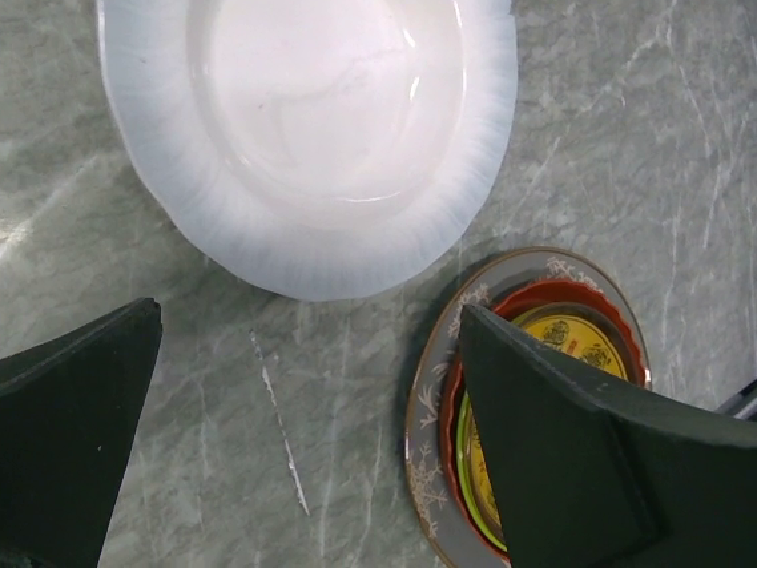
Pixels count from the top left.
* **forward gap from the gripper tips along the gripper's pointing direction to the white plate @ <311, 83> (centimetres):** 14.0
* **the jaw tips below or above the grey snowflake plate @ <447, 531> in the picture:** above
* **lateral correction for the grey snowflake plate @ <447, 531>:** right
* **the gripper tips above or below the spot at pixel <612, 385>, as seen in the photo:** above
